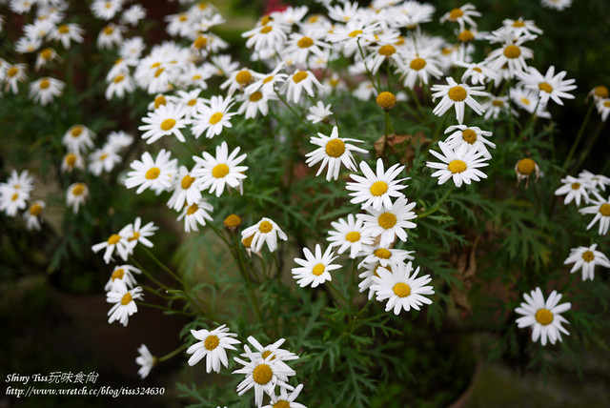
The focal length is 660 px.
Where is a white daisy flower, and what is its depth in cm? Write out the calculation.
Location: (401, 288)
Edge pixels: (374, 283), (433, 293)
Apparent size = √((433 − 374)² + (293 − 283)²) = 60 px
Physical size ≈ 3.6 cm
Distance from the camera = focal length × physical size ÷ apparent size = 660 × 3.6 ÷ 60 = 39.6 cm
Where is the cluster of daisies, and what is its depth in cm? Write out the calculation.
Location: (124, 272)
Edge pixels: (118, 321), (135, 218)
Apparent size = √((135 − 118)² + (321 − 218)²) = 104 px
Physical size ≈ 7.2 cm
Distance from the camera = focal length × physical size ÷ apparent size = 660 × 7.2 ÷ 104 = 45.7 cm
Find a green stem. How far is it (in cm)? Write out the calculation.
Location: (578, 138)
Edge pixels: (561, 173), (593, 103)
Apparent size = √((593 − 561)² + (173 − 103)²) = 77 px
Physical size ≈ 5.8 cm
Distance from the camera = focal length × physical size ÷ apparent size = 660 × 5.8 ÷ 77 = 49.7 cm
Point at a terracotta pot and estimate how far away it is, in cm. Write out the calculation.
Location: (117, 335)
Edge pixels: (51, 297), (177, 347)
Apparent size = √((177 − 51)² + (347 − 297)²) = 136 px
Physical size ≈ 13.6 cm
Distance from the camera = focal length × physical size ÷ apparent size = 660 × 13.6 ÷ 136 = 66.0 cm
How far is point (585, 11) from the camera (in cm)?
73.4
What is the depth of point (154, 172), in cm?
46.5
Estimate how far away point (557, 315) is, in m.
0.433
